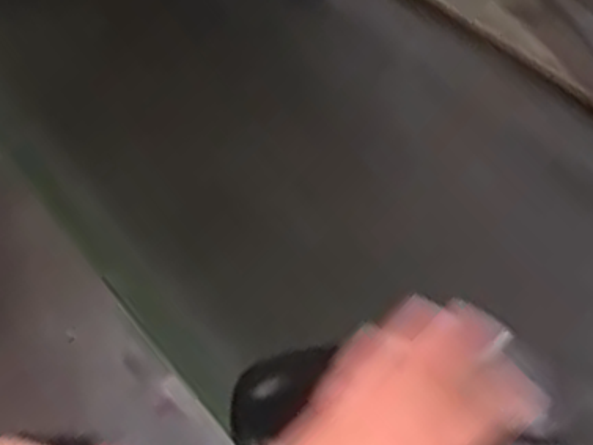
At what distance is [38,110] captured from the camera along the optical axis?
5.876 feet

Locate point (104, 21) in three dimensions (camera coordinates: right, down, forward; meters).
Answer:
(-0.305, -0.320, 1.782)

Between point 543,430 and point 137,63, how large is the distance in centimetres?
131.1

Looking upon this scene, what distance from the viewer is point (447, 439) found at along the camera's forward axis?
567mm

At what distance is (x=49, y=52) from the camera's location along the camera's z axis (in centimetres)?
179.7

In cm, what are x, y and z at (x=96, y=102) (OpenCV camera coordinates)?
(-32.5, -19.4, 182.9)

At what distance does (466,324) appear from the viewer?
62.1 centimetres

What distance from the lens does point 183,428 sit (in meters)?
0.697

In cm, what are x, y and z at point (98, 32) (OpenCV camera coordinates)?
(-31.4, -30.1, 177.4)

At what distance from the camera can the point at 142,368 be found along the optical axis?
2.394 ft

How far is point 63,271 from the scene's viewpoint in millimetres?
829

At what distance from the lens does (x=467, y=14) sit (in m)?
1.160

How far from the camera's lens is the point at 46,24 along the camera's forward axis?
177.5cm

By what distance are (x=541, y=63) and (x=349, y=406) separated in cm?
64.1
